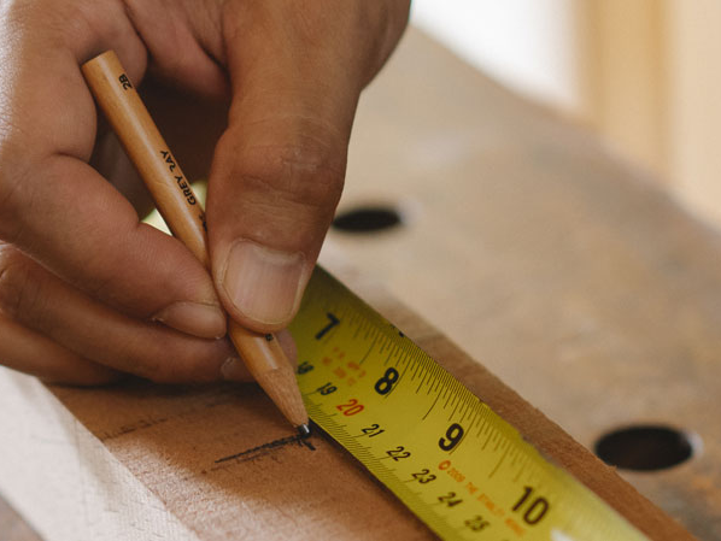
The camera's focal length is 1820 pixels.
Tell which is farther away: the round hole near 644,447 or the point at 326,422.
The round hole near 644,447 is farther.
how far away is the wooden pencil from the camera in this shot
About 339 mm.
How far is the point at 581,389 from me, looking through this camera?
That's 404 mm.
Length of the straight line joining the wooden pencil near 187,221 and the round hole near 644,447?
Roughly 121 mm in a straight line.
